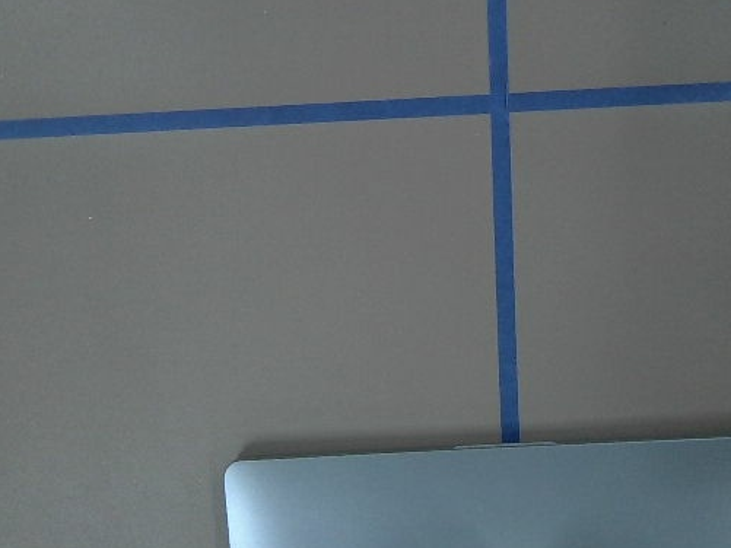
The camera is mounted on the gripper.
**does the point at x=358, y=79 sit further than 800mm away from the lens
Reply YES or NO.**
NO

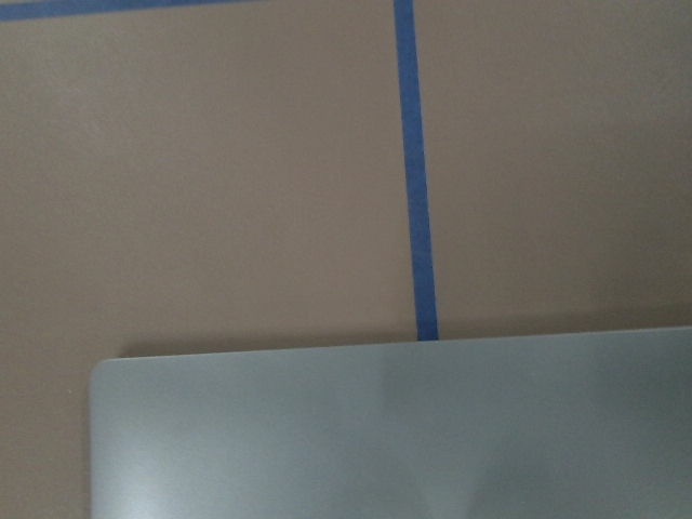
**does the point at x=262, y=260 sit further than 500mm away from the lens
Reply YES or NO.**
NO

